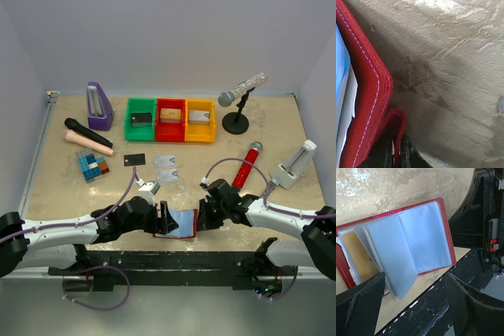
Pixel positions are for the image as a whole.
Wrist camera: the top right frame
**Is it the spot at (x=492, y=142) or the card holder located at (x=370, y=84) that's farther from the camera?
1. the spot at (x=492, y=142)
2. the card holder located at (x=370, y=84)**
1

**is the spot at (x=423, y=23) further away than 5 centimeters from cam
1. Yes
2. No**
1

**Check if the spot at (x=502, y=16) is closer to camera than the spot at (x=389, y=62).
1. No
2. Yes**
2

**What's the camera depth reading for the spot at (x=442, y=32)?
1. 5.9 centimeters
2. 3.3 centimeters
3. 10.8 centimeters
4. 19.5 centimeters**
3

